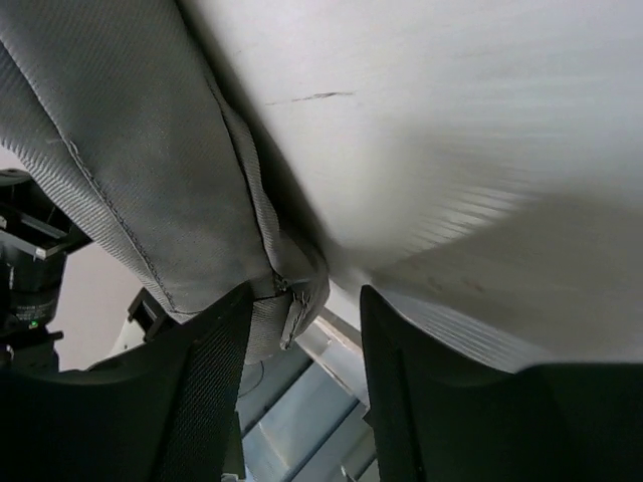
<question>Say whether the point at column 106, row 369 sits closer to the lens than the point at column 251, row 333 does.</question>
<answer>yes</answer>
<question>I'd like to know which is nearer the camera: the point at column 187, row 315 or the point at column 326, row 425.</question>
<answer>point at column 187, row 315</answer>
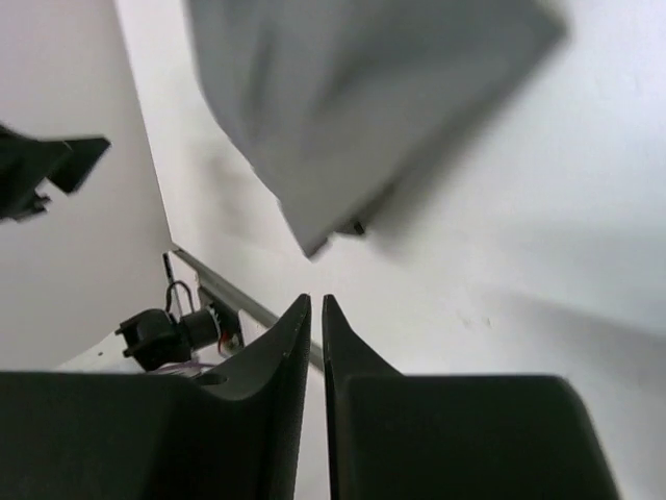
<question>Say whether the point at column 528, row 370 sits closer to the lens than the point at column 223, row 327 does.</question>
<answer>yes</answer>
<question>I'd like to know which is nearer the camera: the point at column 401, row 293 or the point at column 35, row 279.</question>
<answer>point at column 401, row 293</answer>
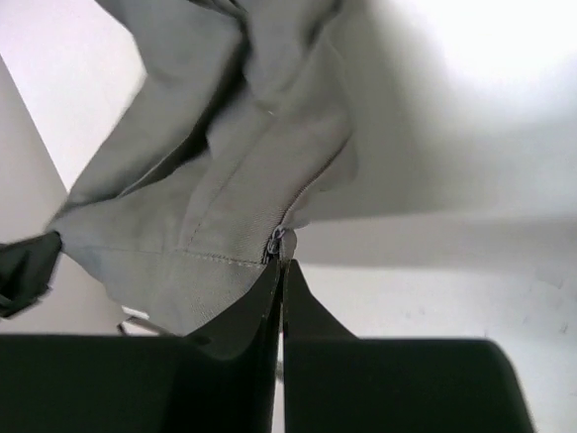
<question>Say whether the point at column 548, row 428 sits closer to the lens than the point at column 29, row 20 does.</question>
<answer>yes</answer>
<question>I'd like to know which is nearer the camera: the point at column 298, row 425 or the point at column 0, row 274.</question>
<answer>point at column 298, row 425</answer>
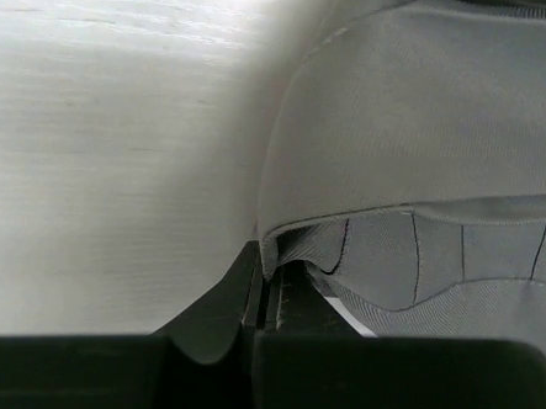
<question>Say whether the point at column 502, row 181 sits closer to the lens than the point at column 409, row 285 does.</question>
<answer>yes</answer>
<question>I'd like to know which is nearer the camera: the point at column 100, row 169 or the point at column 473, row 290.</question>
<answer>point at column 100, row 169</answer>
